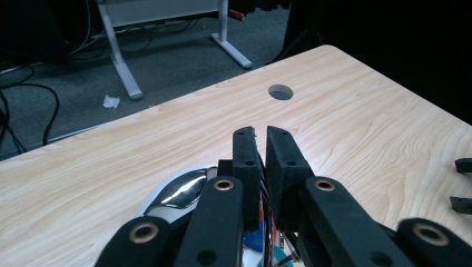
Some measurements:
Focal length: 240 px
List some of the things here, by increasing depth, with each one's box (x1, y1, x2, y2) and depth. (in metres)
black plastic part: [96, 216, 171, 267], 0.063 m
black plastic part: [396, 218, 472, 267], 0.064 m
black plastic part: [302, 177, 413, 266], 0.064 m
black plastic part: [175, 177, 243, 267], 0.065 m
black plastic part: [266, 126, 313, 231], 0.095 m
black plastic part: [233, 127, 264, 231], 0.097 m
black cable: [8, 127, 27, 155], 1.098 m
black cable: [16, 83, 60, 146], 1.164 m
black cable: [0, 90, 10, 149], 1.198 m
white crumpled paper: [104, 96, 120, 109], 1.333 m
black cable: [120, 27, 153, 53], 1.852 m
black cable: [154, 19, 199, 36], 2.022 m

